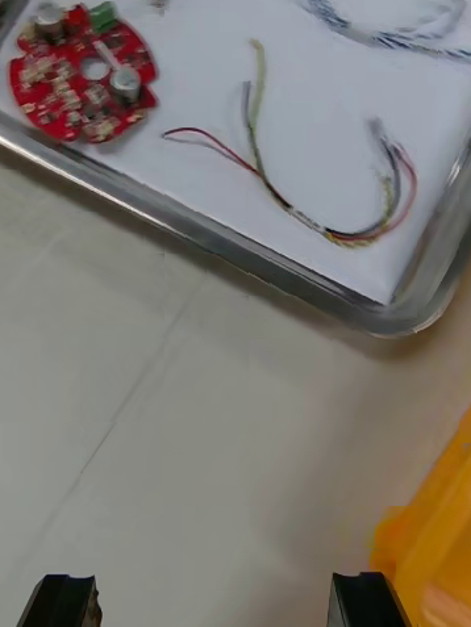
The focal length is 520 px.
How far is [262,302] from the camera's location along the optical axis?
0.32 metres

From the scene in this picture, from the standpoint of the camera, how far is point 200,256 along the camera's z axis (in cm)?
32.7

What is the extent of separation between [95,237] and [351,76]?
193 millimetres

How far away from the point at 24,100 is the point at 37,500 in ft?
0.82

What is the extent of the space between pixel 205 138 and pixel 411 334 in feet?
0.58

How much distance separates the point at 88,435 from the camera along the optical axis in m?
0.31

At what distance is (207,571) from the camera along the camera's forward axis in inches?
11.91

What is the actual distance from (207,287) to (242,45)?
0.522ft

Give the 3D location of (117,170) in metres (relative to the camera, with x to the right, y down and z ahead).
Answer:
(-0.075, -0.091, 0.330)

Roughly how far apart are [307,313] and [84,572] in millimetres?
207

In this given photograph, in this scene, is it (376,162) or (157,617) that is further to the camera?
(376,162)

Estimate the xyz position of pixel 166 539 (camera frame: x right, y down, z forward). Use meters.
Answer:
(-0.041, 0.136, 0.304)

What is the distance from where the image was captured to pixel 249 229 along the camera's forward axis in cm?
32.9

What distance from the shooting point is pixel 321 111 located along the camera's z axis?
13.32 inches

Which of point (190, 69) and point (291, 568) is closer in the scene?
point (291, 568)

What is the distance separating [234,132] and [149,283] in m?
0.11

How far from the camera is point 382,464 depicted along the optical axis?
1.036ft

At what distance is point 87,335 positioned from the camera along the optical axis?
12.49 inches

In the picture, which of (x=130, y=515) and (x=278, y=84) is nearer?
(x=130, y=515)

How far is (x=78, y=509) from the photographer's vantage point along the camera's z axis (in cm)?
30.4

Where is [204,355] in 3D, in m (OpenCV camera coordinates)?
(-0.019, 0.026, 0.319)
